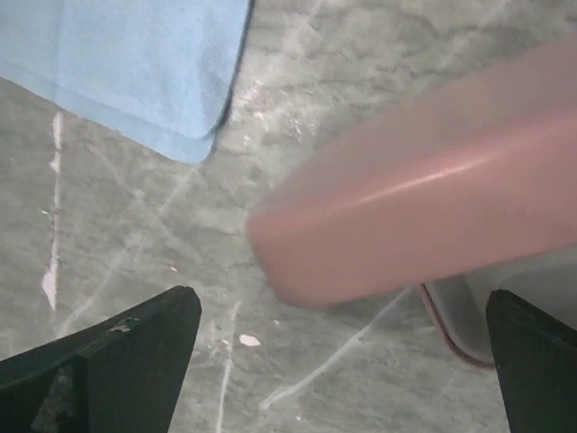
which one is more distant the spot at [476, 257] or the spot at [173, 94] the spot at [173, 94]
distance from the spot at [181, 409] to the spot at [476, 257]? 16.8 cm
How far apart are the spot at [545, 425] and the spot at [173, 94] in real space, point to point? 13.4 cm
In this image, which is closer: the spot at [574, 47] or the spot at [181, 409]? the spot at [574, 47]
How far is the spot at [545, 425] from where the picture was taken? 9.4 cm
For the log: distance between the spot at [84, 55] and the spot at [574, 47]? 14.0 cm
